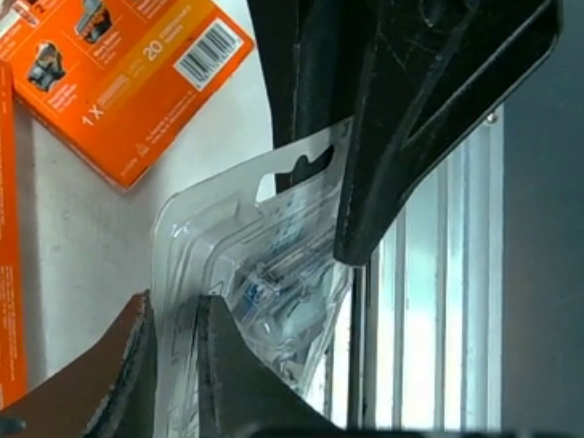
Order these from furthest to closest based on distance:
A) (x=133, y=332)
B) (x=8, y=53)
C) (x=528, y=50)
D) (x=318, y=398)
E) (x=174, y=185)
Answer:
(x=318, y=398) → (x=174, y=185) → (x=8, y=53) → (x=528, y=50) → (x=133, y=332)

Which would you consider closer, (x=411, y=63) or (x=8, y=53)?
(x=411, y=63)

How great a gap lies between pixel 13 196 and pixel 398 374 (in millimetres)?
247

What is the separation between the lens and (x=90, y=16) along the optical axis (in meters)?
0.286

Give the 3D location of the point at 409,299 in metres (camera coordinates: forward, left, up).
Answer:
(0.396, -0.071, -0.049)

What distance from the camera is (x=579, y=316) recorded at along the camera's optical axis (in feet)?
1.472

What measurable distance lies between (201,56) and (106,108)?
0.053 m

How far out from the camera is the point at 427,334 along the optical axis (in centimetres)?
39.9

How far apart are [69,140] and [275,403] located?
235 mm

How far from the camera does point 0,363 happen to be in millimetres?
246

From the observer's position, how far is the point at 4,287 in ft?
0.826

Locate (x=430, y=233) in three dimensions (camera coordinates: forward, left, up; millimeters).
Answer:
(406, -85, -9)

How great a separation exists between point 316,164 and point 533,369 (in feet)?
1.076

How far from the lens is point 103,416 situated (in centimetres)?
7.5

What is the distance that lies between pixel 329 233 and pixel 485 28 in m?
0.063

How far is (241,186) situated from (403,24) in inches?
1.89

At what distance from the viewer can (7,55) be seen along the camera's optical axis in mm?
272

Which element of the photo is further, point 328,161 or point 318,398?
point 318,398

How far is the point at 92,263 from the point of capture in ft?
1.069

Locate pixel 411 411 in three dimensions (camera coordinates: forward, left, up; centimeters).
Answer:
(39.0, -7.1, -11.6)

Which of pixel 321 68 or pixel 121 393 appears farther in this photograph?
pixel 321 68

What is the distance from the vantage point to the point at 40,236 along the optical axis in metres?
0.317

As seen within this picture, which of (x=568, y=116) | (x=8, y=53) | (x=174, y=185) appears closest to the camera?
(x=8, y=53)
